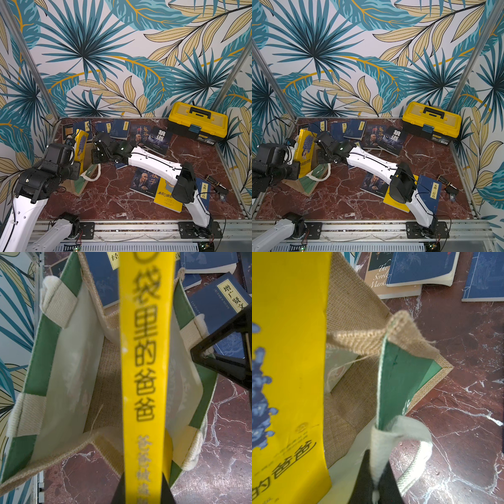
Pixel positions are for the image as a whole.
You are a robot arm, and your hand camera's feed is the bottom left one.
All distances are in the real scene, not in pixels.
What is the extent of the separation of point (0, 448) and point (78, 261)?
38.8 centimetres

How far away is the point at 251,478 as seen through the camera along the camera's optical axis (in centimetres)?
29.5

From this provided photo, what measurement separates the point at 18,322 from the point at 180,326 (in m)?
0.470

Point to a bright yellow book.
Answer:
[145, 365]

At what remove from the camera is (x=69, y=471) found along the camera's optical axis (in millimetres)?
378

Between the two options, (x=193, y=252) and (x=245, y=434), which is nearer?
(x=245, y=434)

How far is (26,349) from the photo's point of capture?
1.639ft

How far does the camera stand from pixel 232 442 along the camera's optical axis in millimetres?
316

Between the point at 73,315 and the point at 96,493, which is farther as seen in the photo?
the point at 96,493

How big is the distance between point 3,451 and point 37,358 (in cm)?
33.0

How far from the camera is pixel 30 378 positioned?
0.164 meters

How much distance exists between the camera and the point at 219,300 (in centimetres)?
37.3

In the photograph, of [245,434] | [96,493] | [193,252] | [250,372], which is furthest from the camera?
[193,252]

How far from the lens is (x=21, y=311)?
506 mm

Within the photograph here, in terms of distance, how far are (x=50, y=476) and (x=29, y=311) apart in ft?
1.441

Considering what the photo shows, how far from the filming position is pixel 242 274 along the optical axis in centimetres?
37.7

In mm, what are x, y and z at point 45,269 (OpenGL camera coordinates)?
(-231, 298, -521)

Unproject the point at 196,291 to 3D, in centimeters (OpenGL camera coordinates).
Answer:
(17.9, 20.1, -40.2)

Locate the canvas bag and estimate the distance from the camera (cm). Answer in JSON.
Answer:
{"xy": [29, 380], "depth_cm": 16.3}
